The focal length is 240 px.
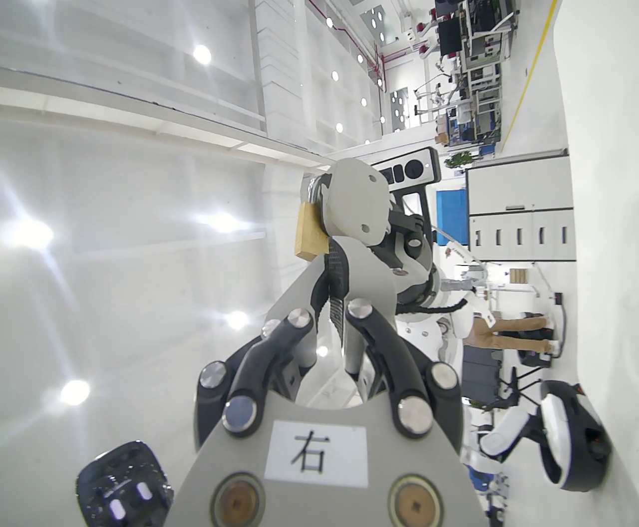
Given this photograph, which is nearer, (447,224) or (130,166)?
(447,224)

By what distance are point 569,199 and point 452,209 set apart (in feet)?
2.472

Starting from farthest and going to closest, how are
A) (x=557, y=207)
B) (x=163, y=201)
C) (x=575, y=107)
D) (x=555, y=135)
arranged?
(x=163, y=201) → (x=555, y=135) → (x=557, y=207) → (x=575, y=107)

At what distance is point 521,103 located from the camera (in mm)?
3373

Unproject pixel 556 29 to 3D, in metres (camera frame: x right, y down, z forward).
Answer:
(0.371, -0.366, 0.336)

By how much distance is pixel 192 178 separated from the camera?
310.0 centimetres

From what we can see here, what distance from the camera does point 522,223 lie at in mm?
1688

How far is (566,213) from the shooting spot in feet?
5.215

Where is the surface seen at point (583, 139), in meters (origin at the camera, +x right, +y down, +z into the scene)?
(0.367, -0.165, 0.315)

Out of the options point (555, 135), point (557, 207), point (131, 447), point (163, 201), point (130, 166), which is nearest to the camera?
point (131, 447)

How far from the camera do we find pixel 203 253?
3.291 metres

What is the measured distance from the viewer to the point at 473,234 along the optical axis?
70.35 inches

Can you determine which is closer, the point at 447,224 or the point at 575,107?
the point at 575,107

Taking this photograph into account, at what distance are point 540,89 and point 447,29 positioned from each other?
1.902m

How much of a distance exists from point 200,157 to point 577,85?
367.1cm

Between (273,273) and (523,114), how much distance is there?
457.8 centimetres

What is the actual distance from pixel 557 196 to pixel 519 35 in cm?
327.4

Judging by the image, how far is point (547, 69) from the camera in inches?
89.87

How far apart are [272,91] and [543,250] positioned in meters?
4.260

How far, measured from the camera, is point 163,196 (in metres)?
2.956

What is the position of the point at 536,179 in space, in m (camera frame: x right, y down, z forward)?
(1.491, -0.535, 1.638)

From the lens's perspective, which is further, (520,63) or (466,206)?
(520,63)

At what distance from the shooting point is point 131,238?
271.6 centimetres
